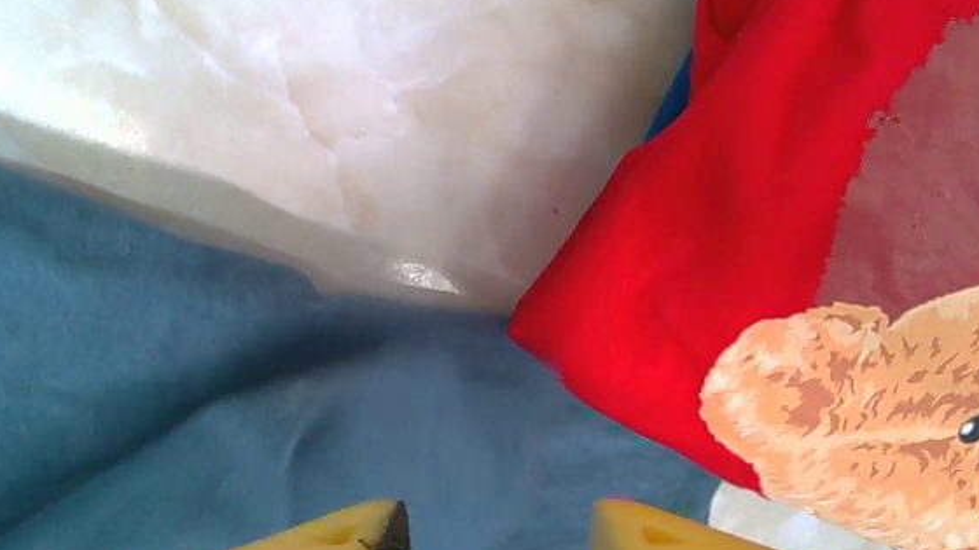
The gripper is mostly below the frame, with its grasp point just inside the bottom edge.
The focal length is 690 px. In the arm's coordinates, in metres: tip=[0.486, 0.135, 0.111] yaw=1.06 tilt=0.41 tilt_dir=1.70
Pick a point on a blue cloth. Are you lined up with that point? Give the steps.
Blue cloth: pixel (154, 398)
Going straight down, the gripper lands at: (385, 351)
Error right in the image ~ -0.053 m
Error up in the image ~ -0.007 m
Image right, in the arm's axes = (cos(yaw), sin(yaw)) = (cos(1.06), sin(1.06)) = (0.489, 0.872)
Image up, in the arm's axes = (-sin(yaw), cos(yaw)) = (-0.872, 0.489)
Move = error right * image right + error up * image up = -0.053 * (0.489, 0.872) + (-0.007) * (-0.872, 0.489) = (-0.020, -0.050) m
Target = tip + move = (0.486, 0.135) + (-0.020, -0.050) = (0.466, 0.085) m
Length of the move = sqrt((-0.020)**2 + (-0.050)**2) = 0.054 m
Lined up (within 0.02 m)? 0.054 >= 0.02, so no
